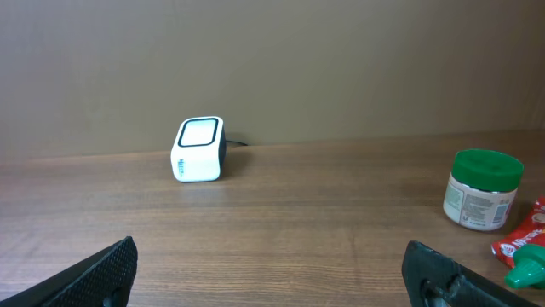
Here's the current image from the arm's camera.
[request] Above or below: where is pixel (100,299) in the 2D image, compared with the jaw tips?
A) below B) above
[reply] A
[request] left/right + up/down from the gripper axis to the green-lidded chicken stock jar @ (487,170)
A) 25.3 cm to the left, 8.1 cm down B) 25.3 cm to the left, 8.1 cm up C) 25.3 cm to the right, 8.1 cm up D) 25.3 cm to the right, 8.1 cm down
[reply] D
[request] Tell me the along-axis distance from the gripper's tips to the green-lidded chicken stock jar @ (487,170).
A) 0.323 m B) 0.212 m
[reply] B
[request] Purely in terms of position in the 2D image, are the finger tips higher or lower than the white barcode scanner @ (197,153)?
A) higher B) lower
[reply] B
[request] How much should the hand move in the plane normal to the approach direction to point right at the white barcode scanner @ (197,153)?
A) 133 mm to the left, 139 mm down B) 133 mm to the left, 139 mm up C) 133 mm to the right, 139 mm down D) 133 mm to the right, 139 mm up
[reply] A
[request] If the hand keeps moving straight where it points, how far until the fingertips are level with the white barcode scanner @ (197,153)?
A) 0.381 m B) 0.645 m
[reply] A
